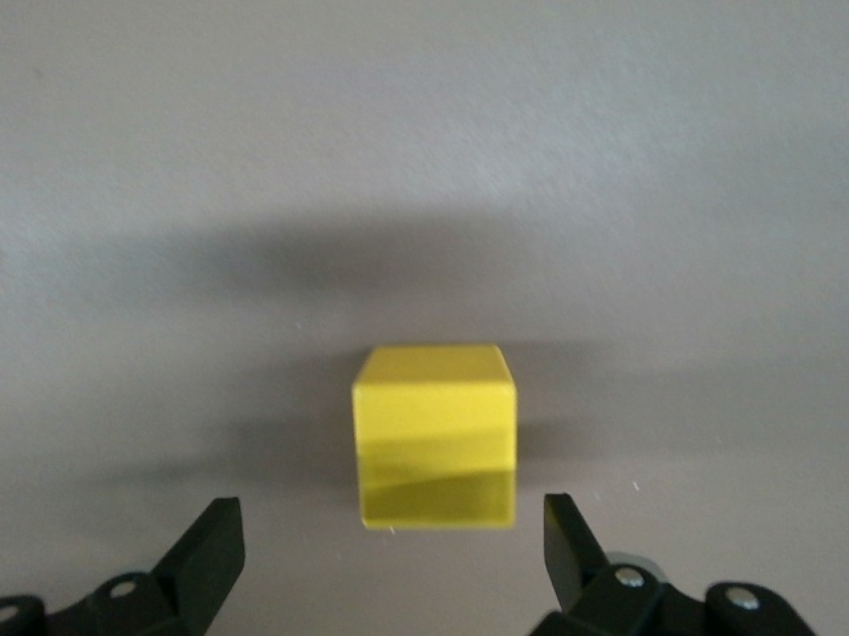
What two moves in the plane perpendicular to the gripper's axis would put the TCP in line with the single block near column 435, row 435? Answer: Right by 1.3 centimeters, up by 2.2 centimeters.
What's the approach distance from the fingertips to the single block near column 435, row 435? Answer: Approx. 0.6 centimeters.
